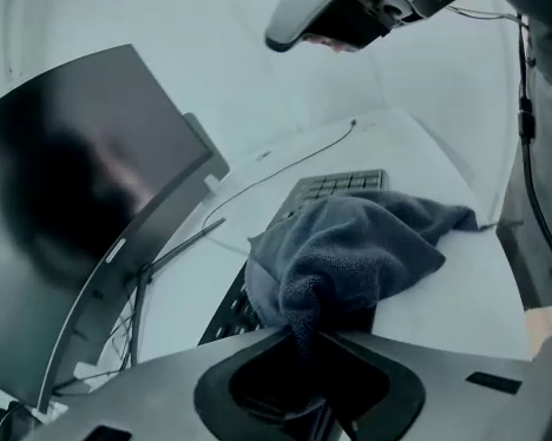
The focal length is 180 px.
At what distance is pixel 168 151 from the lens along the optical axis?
13.67 inches

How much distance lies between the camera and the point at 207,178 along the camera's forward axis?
1.784 ft

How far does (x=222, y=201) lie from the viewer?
0.474 m

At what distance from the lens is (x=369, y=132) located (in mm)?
366

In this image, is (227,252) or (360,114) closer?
(227,252)

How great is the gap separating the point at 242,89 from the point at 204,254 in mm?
662

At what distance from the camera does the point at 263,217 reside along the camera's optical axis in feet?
0.979

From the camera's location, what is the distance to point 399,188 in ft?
0.631

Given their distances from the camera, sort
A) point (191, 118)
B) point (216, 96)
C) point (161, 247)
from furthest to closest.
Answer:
point (216, 96), point (191, 118), point (161, 247)

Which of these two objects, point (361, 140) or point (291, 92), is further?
point (291, 92)

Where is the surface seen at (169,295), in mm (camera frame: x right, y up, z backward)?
(-187, -124, -272)

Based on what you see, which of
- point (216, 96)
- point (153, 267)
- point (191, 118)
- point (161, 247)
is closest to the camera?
point (153, 267)

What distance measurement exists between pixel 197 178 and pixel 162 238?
0.205 metres

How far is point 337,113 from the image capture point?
1.848 ft

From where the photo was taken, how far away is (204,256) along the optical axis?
11.89 inches

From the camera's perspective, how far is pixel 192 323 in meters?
0.200

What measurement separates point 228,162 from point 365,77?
2.256 ft

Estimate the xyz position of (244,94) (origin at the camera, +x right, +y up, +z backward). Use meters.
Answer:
(-0.134, 0.499, -0.643)

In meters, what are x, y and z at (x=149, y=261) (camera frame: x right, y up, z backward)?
(-0.303, -0.090, -0.378)

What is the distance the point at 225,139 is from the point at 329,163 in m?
0.636

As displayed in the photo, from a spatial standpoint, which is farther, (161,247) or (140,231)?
(161,247)

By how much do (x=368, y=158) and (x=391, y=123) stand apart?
198mm

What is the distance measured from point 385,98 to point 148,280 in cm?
82.3
